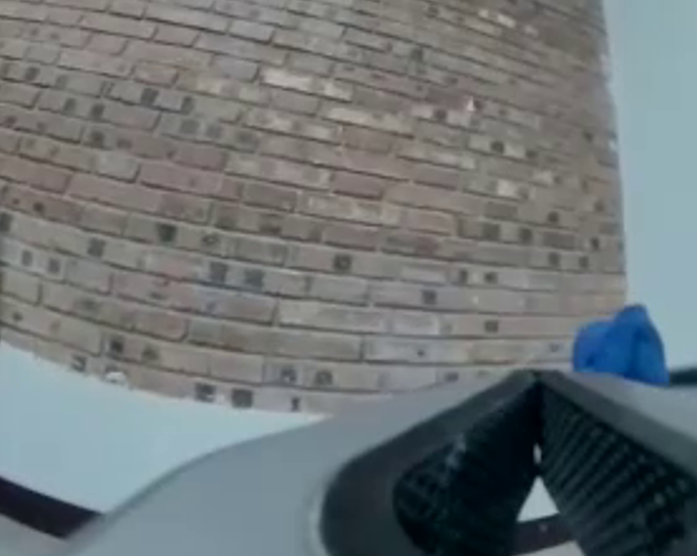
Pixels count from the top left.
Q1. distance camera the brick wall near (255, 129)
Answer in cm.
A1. 87.2 centimeters

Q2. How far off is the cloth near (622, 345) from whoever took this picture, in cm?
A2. 19.7 centimeters

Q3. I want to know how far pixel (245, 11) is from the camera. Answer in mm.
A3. 888 millimeters

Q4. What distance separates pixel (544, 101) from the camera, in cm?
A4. 91.3 centimeters

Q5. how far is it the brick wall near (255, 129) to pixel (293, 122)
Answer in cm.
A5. 8.7 centimeters

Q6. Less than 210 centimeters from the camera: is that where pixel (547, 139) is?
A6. yes

